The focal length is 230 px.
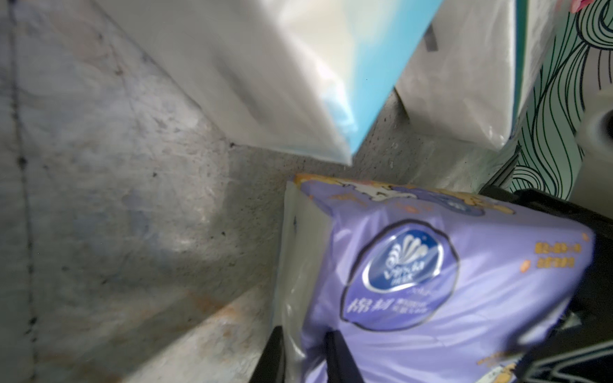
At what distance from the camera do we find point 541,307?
0.117 metres

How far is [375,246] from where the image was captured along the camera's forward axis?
0.079 m

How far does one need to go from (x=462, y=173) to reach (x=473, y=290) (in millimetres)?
238

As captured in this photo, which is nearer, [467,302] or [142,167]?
[142,167]

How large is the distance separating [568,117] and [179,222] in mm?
723

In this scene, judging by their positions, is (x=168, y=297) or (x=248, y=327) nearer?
(x=168, y=297)

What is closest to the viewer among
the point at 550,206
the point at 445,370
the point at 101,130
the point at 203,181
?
the point at 101,130

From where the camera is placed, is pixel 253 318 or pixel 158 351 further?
pixel 253 318

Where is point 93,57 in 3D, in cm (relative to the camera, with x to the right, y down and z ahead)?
(-5.4, -3.1, 5.9)

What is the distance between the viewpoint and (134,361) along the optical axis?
8.3cm

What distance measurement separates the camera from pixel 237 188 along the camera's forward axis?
3.70 inches

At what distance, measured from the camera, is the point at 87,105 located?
60mm

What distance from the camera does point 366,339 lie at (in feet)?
0.292

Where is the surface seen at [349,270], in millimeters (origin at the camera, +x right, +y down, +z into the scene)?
(14, 25, 77)

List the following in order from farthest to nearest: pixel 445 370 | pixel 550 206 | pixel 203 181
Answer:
pixel 550 206, pixel 445 370, pixel 203 181

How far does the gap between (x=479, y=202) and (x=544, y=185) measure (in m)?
0.626

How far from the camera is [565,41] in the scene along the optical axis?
18.20 inches

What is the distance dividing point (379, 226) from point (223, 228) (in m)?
0.061

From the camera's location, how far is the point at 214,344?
10.4 cm

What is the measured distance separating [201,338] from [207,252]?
0.039 metres

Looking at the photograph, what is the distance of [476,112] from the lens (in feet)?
0.415

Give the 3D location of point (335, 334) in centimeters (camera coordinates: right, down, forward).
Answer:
(1.1, 5.0, 8.4)
